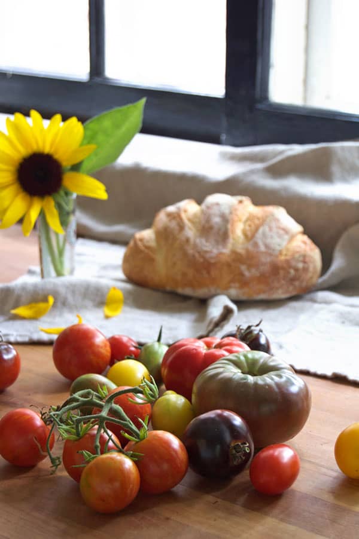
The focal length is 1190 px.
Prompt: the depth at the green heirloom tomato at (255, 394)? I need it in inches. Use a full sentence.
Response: The camera is separated from the green heirloom tomato at (255, 394) by 38.2 inches.

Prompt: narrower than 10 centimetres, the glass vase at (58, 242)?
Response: Yep

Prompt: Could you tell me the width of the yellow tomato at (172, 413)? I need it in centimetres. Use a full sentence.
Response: To grasp the yellow tomato at (172, 413), the gripper must open about 3.5 centimetres.

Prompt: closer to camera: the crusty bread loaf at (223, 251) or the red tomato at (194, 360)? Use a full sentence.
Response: Of the crusty bread loaf at (223, 251) and the red tomato at (194, 360), the camera is closer to the red tomato.

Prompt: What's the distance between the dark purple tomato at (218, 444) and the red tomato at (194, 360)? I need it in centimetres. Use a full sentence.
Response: Taking depth into account, the dark purple tomato at (218, 444) and the red tomato at (194, 360) are 13.2 centimetres apart.

